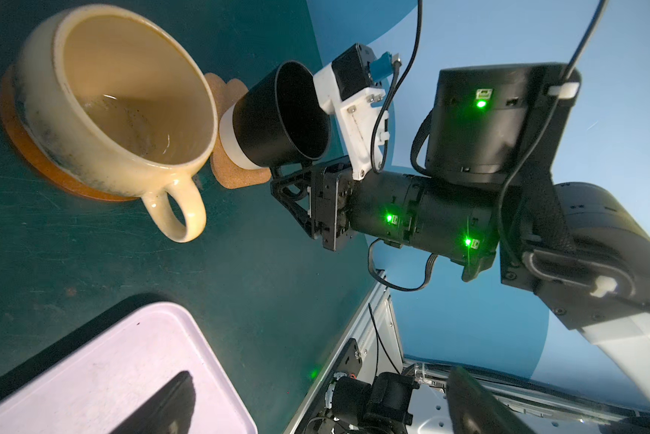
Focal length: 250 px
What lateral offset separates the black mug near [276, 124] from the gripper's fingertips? left by 39 millimetres
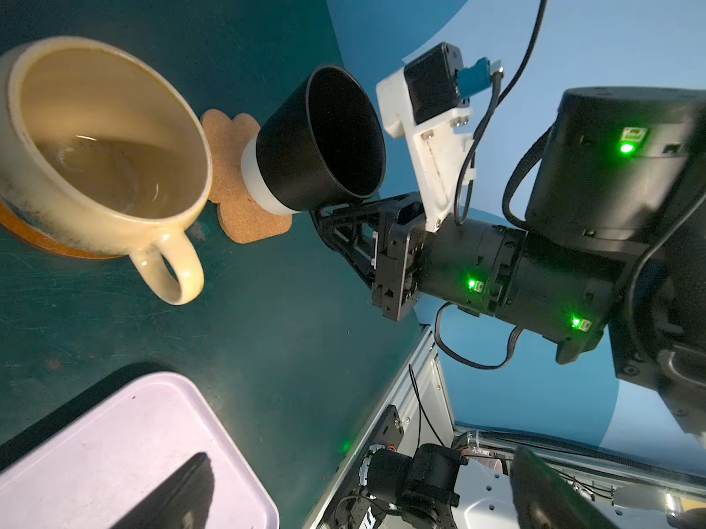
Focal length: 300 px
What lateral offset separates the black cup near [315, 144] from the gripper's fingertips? left by 29 millimetres
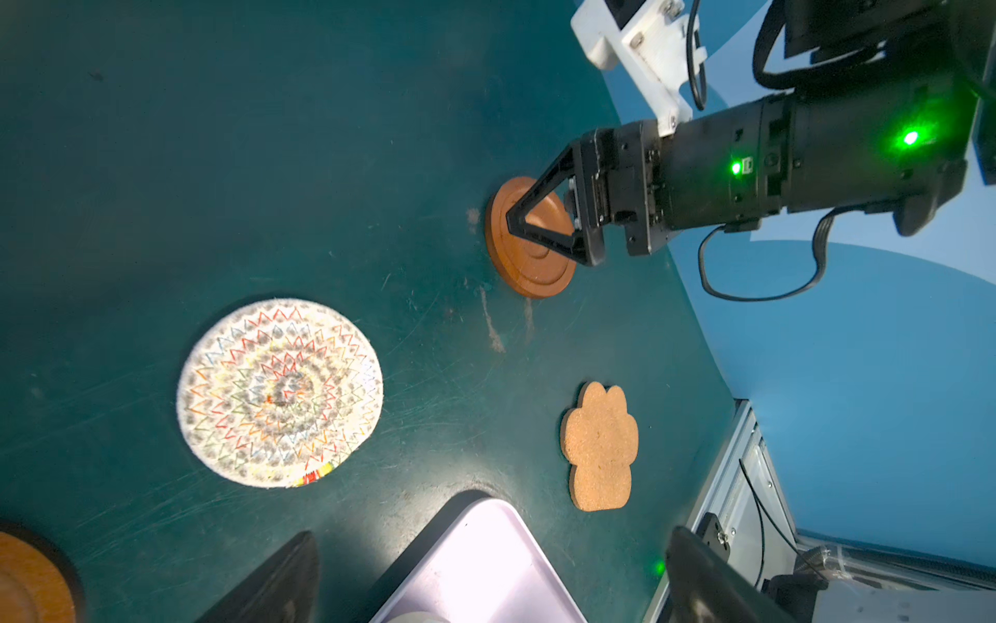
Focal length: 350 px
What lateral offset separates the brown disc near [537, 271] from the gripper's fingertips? right by 47 millimetres
